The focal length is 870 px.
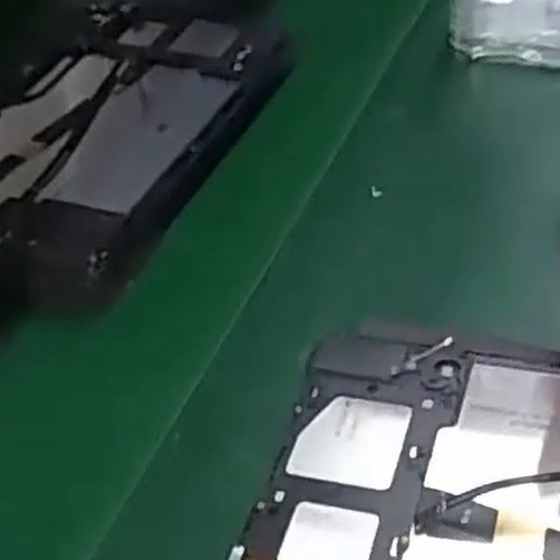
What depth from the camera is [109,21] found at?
63.5cm

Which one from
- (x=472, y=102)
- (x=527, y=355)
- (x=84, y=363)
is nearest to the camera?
(x=527, y=355)

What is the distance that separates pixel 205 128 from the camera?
0.530 meters

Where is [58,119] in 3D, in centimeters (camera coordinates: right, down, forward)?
(-12.9, -9.1, 55.7)

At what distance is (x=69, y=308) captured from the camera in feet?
1.568

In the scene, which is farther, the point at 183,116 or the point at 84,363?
the point at 183,116

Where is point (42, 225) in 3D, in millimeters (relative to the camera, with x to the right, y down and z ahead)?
(-121, -25, 478)

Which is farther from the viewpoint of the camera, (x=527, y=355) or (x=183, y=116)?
(x=183, y=116)

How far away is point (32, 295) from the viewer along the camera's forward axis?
0.481m

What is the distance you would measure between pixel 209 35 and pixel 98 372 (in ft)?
0.854

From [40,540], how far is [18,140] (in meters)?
0.266

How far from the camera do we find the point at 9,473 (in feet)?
1.309

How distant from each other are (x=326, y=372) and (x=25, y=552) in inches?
5.80

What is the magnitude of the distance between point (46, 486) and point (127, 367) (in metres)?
0.075

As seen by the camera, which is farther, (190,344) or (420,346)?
(190,344)

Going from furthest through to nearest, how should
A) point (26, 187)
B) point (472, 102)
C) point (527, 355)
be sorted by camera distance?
point (472, 102) → point (26, 187) → point (527, 355)

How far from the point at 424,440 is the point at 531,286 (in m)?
0.149

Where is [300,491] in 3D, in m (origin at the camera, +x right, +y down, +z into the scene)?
(0.008, 0.081, 0.328)

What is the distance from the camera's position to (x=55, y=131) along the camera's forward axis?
1.807 feet

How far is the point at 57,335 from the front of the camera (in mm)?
469

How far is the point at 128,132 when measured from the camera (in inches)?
21.20

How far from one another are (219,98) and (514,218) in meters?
0.197

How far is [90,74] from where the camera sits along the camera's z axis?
598 mm
